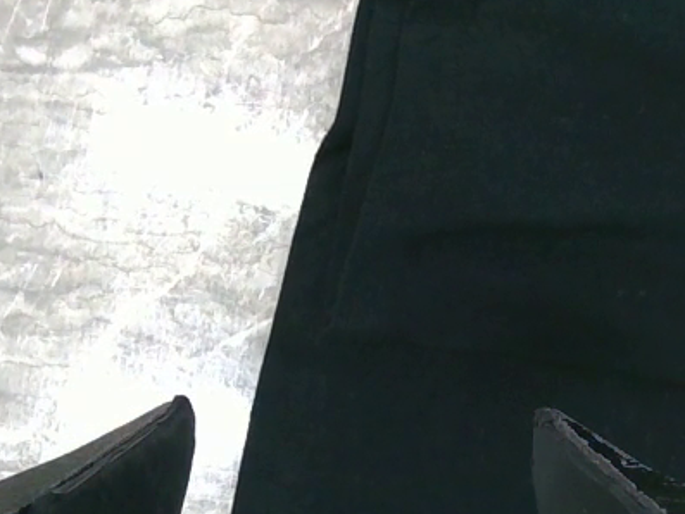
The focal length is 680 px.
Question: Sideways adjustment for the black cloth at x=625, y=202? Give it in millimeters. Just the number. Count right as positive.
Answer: 88

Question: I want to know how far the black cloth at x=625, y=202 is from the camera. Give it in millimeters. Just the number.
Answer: 238

